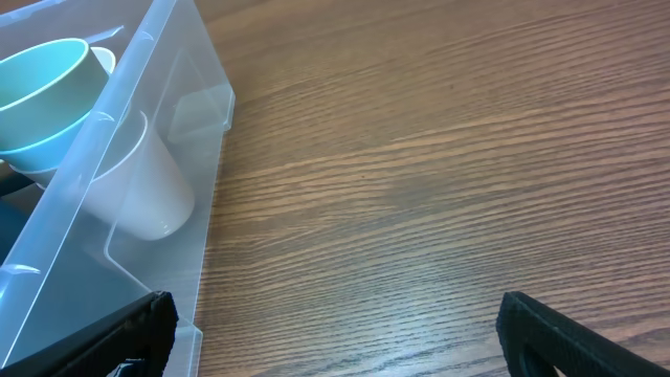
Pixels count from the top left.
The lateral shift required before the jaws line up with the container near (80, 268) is 0.103 meters to the left.
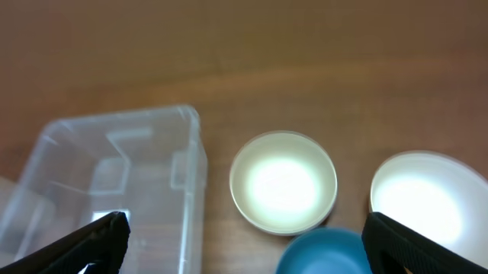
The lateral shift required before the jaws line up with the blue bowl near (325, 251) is 0.127 meters to the right.
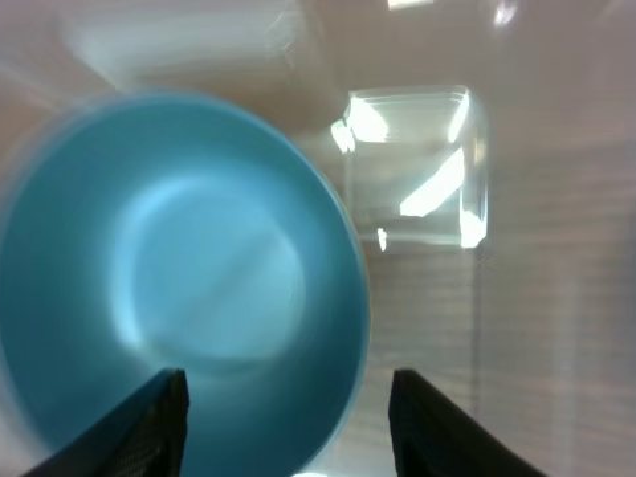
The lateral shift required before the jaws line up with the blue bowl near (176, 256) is 0.053 meters to the left.
